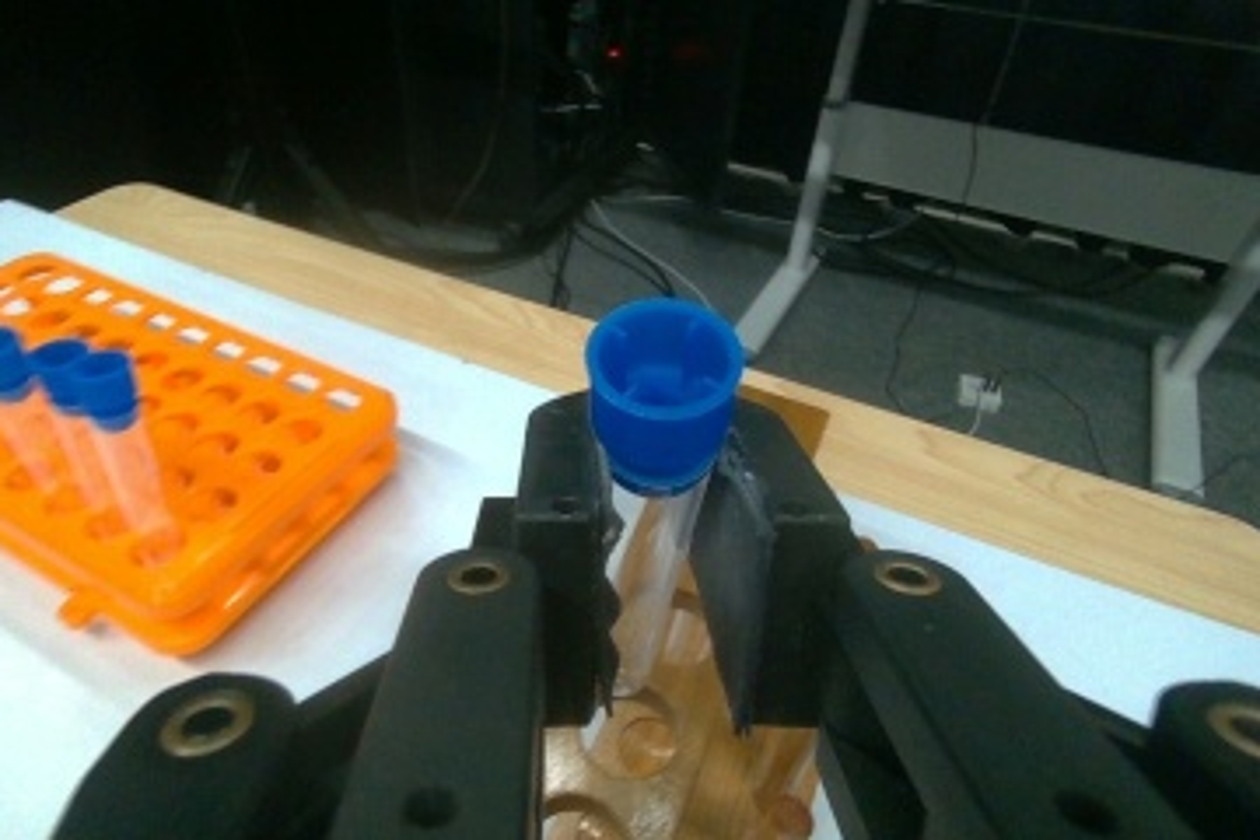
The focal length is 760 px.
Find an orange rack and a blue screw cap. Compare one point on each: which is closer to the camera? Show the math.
Orange rack: pixel (267, 428), depth ~ 29.9 cm
Blue screw cap: pixel (103, 372), depth ~ 21.1 cm
Depths: 21.1 < 29.9
Answer: blue screw cap
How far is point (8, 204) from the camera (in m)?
0.54
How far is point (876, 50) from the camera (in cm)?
161.1
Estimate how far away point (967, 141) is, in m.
1.44
